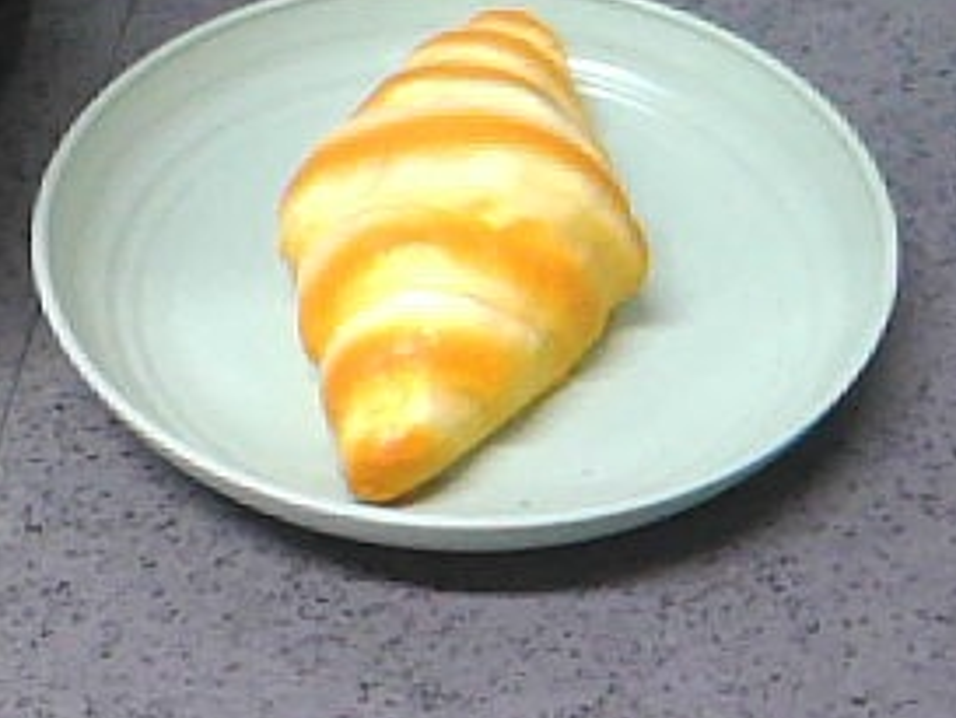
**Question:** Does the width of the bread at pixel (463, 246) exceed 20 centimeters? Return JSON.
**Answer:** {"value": false}

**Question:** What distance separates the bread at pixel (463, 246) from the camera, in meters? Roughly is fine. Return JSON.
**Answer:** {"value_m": 0.36}

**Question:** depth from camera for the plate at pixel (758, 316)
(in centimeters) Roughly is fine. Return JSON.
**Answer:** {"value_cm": 41}

